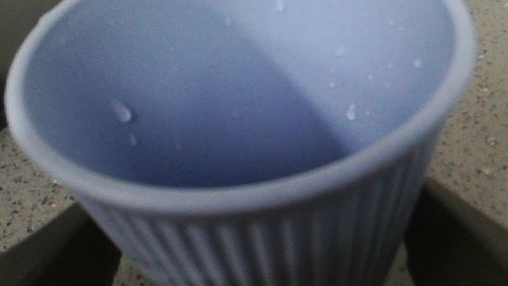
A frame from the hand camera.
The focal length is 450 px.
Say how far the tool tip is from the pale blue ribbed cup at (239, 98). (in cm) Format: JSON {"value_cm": 3.2}
